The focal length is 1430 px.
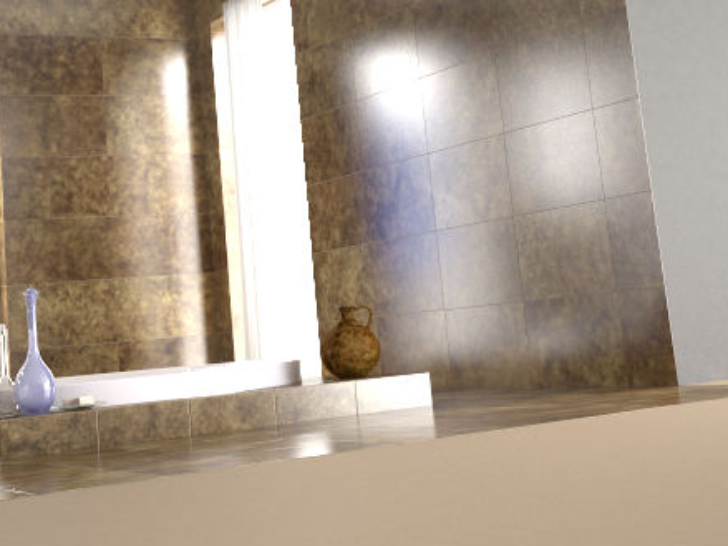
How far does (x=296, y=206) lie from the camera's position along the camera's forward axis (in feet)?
28.2

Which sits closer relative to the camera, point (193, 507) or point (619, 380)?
point (193, 507)

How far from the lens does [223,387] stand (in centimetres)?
531

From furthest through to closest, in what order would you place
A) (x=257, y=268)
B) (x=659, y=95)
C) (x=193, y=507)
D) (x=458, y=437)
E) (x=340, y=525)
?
1. (x=257, y=268)
2. (x=659, y=95)
3. (x=458, y=437)
4. (x=193, y=507)
5. (x=340, y=525)

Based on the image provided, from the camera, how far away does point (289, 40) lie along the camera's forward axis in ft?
28.3

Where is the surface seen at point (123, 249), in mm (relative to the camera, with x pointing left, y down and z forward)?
(1399, -144, 8406)

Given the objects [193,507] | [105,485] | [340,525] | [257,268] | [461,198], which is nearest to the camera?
[340,525]

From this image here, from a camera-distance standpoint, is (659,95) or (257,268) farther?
(257,268)

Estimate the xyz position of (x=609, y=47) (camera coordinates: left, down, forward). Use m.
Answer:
(-0.96, -0.88, 5.57)

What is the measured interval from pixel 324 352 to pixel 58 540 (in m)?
3.08

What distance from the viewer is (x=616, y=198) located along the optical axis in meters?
5.62

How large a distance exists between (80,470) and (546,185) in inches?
104

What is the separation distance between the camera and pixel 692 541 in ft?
6.40

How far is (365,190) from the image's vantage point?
23.5 ft

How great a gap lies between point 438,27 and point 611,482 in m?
4.15

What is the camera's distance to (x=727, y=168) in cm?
566

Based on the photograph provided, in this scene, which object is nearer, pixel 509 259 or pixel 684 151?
pixel 684 151

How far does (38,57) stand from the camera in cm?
821

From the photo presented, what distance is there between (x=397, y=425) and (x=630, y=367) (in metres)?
1.35

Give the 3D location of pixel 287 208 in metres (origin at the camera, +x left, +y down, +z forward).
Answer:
(0.46, -0.39, 8.60)

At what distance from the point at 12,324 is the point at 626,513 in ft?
20.4

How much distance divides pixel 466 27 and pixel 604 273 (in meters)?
1.35

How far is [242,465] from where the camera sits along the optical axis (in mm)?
3693
